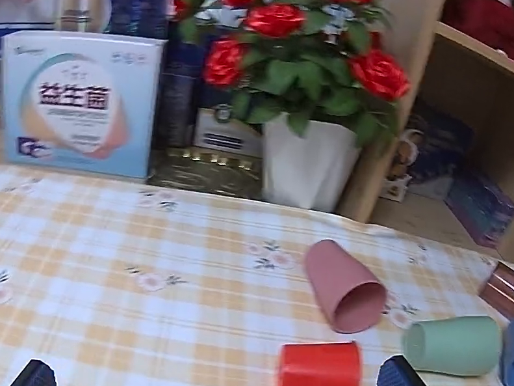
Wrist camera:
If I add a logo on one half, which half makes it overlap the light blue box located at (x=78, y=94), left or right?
Left
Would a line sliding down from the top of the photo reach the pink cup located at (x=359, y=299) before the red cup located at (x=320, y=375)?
Yes
